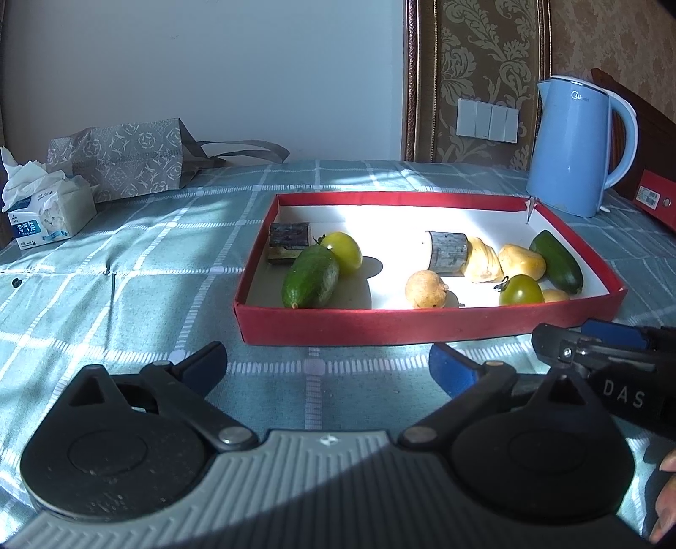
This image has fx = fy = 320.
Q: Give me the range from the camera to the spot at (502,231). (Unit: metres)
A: about 0.318 metres
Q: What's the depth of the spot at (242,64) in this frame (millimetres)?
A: about 577 millimetres
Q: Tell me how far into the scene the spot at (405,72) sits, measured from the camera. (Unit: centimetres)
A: about 55.2 centimetres
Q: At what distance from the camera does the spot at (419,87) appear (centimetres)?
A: about 56.5 centimetres
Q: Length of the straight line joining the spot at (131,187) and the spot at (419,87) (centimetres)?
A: about 58.3 centimetres
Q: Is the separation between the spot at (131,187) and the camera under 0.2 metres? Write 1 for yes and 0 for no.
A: 0
